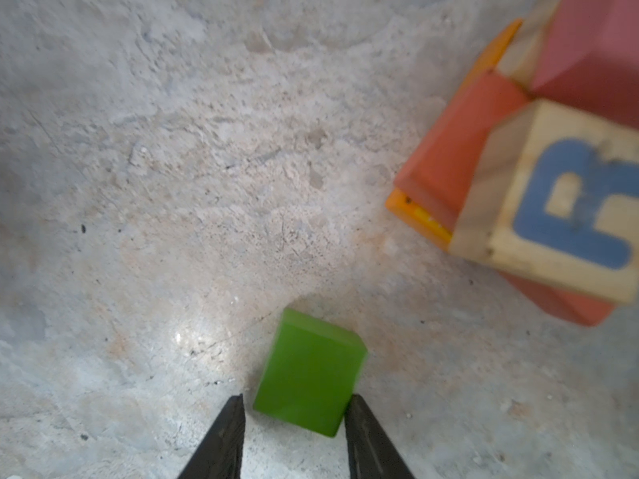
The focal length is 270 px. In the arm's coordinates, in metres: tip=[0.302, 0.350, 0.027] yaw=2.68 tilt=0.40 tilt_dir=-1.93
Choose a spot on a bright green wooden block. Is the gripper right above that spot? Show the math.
Bright green wooden block: pixel (312, 373)
Going straight down, the gripper lands at: (290, 413)
Gap right in the image: about 0.008 m
Gap up in the image: about 0.016 m
Image right, in the arm's axes = (cos(yaw), sin(yaw)) = (cos(2.68), sin(2.68)) = (-0.895, 0.445)
Image up, in the arm's axes = (-sin(yaw), cos(yaw)) = (-0.445, -0.895)
Move = gap right * image right + gap up * image up = 0.008 * (-0.895, 0.445) + 0.016 * (-0.445, -0.895) = (-0.014, -0.011) m
Target = tip + move = (0.302, 0.350) + (-0.014, -0.011) = (0.288, 0.339) m
Length of the move = sqrt((-0.014)^2 + (-0.011)^2) = 0.018 m
Lined up (within 0.02 m)? 0.018 < 0.02, so yes
